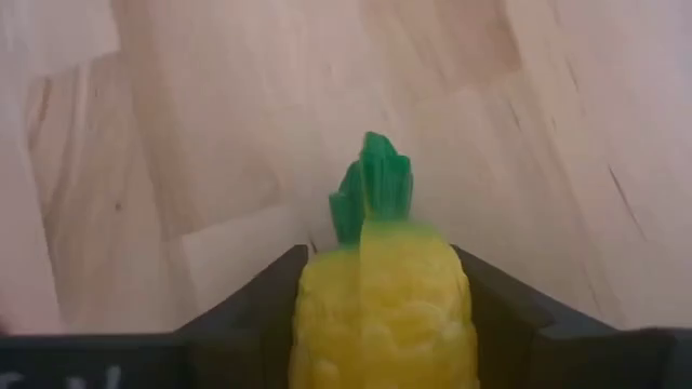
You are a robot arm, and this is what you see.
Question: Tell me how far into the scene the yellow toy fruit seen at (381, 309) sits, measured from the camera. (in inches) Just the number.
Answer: 2.8

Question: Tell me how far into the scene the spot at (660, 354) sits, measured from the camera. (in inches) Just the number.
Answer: 1.6

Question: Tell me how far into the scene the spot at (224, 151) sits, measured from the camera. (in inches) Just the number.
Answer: 5.0

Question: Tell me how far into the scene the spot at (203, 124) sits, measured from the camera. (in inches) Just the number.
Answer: 5.1

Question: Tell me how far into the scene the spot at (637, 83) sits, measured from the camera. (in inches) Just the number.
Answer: 4.5

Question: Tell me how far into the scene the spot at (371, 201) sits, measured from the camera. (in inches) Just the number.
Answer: 3.6

